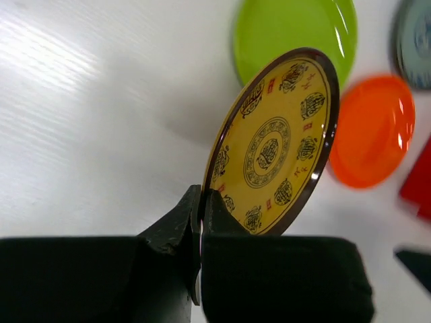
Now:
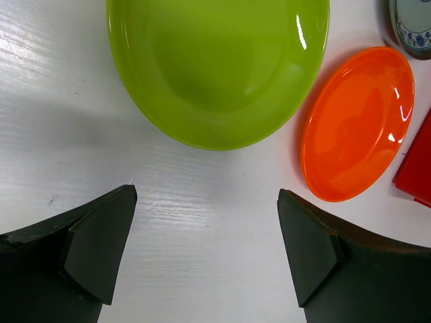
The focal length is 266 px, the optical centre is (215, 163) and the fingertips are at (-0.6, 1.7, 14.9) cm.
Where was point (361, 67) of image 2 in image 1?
[374, 89]
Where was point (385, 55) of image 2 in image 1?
[393, 82]
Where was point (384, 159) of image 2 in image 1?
[394, 160]
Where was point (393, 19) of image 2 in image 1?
[399, 59]
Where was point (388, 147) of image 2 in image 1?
[396, 151]
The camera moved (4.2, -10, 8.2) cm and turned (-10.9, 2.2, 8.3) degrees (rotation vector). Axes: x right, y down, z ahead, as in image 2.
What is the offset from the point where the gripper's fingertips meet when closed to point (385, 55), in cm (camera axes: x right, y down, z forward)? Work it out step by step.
In image 1: (393, 82)
Lens distortion: small
Without the rotation = (393, 82) rotated by (10.9, -2.2, -8.3) degrees = (376, -1)
Shift in y = -1 − 55 = -56 px
Pixels from centre = -1 − 163 = -164 px
Depth = (focal length × move down − pixels from centre × move ahead) ÷ shift = (266 × (-10) − (-164) × 8.2) ÷ (-56) = (-2660 − (-1344.8)) ÷ (-56) = -1315.2 ÷ (-56) = 23.5 cm
Right of the camera ≈ 15.2 cm
Down from the camera ≈ -9.8 cm
From the fingertips = (right, down, depth) − fingertips = (15.2, -9.8, 23.5) − (-0.6, 1.7, 14.9) = (15.8, -11.5, 8.6) cm
Would the fingertips close on that exact spot? no
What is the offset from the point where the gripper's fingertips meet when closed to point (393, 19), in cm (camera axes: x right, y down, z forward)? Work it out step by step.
In image 1: (399, 59)
Lens distortion: small
Without the rotation = (399, 59) rotated by (10.9, -2.2, -8.3) degrees = (381, -29)
Shift in y = -29 − 19 = -48 px
Pixels from centre = -29 − 163 = -192 px
Depth = (focal length × move down − pixels from centre × move ahead) ÷ shift = (266 × (-10) − (-192) × 8.2) ÷ (-48) = (-2660 − (-1574.4)) ÷ (-48) = -1085.6 ÷ (-48) = 22.6 cm
Right of the camera ≈ 15.3 cm
Down from the camera ≈ -12.5 cm
From the fingertips = (right, down, depth) − fingertips = (15.3, -12.5, 22.6) − (-0.6, 1.7, 14.9) = (15.9, -14.2, 7.7) cm
Would the fingertips close on that exact spot? no
